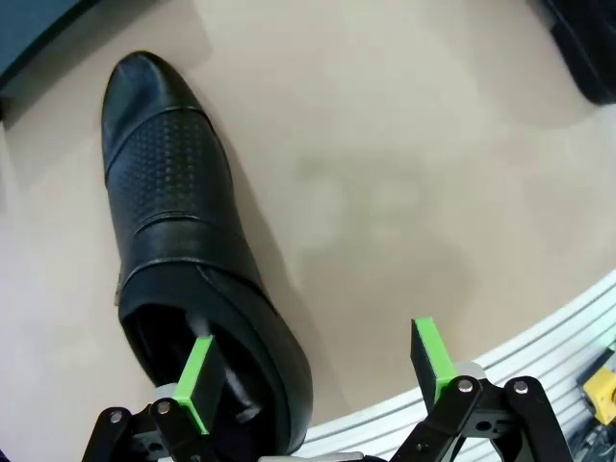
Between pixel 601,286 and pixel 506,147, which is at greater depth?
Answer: Pixel 601,286
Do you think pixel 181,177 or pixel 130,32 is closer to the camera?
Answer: Pixel 181,177
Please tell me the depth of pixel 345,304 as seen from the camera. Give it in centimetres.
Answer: 23.2cm
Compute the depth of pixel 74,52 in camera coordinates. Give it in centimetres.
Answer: 22.1cm
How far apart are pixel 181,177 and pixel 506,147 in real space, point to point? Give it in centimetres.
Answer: 21.2cm
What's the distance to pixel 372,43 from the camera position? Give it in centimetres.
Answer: 21.3cm
